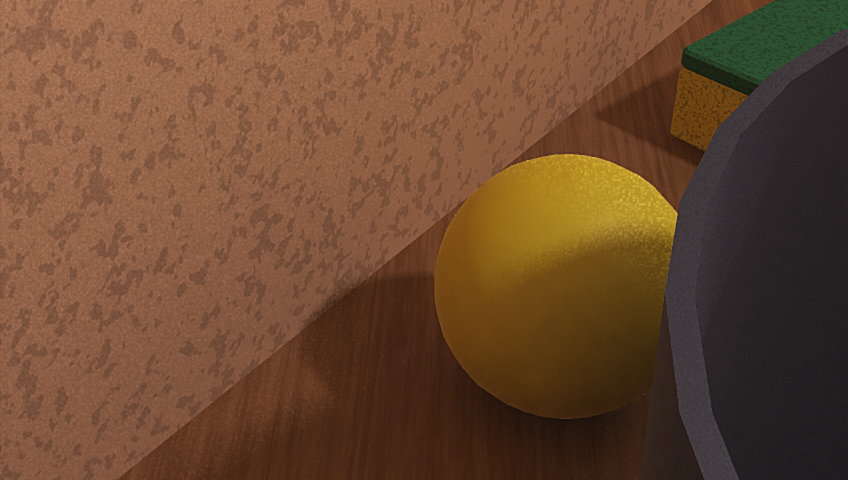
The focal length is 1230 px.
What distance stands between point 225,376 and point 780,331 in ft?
0.424

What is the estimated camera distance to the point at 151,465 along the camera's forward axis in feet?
0.854

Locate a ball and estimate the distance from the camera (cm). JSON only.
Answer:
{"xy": [557, 285], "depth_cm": 23.8}

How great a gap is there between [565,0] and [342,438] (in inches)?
5.89

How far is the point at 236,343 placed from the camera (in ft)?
0.903

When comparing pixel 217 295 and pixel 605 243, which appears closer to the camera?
pixel 605 243

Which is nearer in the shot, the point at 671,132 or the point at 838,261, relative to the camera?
the point at 838,261

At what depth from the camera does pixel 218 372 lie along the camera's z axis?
0.274 meters

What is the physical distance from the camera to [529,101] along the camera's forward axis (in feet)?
1.161

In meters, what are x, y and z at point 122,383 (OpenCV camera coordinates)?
(-0.061, 0.029, 0.247)

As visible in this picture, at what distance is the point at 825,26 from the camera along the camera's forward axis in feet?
1.200

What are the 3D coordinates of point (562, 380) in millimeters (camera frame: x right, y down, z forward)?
(28, 28, 244)

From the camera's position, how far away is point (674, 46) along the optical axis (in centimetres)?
41.9

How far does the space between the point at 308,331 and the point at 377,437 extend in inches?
1.55

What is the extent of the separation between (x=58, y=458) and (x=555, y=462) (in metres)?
0.102

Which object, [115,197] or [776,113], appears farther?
[115,197]

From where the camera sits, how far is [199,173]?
0.243 m

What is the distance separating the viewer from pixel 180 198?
0.241 metres
